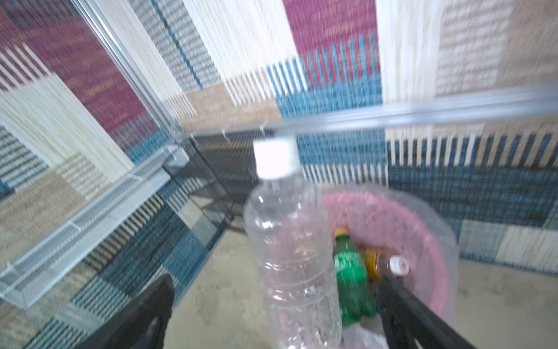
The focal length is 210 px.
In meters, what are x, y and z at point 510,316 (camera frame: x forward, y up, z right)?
(0.397, -0.250, 0.437)

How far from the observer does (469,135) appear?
1.154 ft

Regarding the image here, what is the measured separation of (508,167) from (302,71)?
38.8 cm

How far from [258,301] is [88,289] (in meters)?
0.449

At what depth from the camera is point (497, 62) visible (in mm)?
278

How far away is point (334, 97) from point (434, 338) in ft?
1.280

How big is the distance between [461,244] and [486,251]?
4.4 centimetres

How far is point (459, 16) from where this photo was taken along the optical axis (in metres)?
0.263

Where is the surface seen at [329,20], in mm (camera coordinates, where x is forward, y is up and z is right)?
(320, 222, 78)

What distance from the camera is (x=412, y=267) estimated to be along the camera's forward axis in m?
0.343

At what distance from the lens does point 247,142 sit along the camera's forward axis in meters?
0.541

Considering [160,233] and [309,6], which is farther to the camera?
[160,233]

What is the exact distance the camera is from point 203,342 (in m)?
0.563

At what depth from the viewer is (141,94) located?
2.014 ft

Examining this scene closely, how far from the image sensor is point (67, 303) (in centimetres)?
50.0

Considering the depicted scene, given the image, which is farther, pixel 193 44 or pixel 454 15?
pixel 193 44

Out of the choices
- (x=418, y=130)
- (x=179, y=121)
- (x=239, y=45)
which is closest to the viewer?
(x=418, y=130)
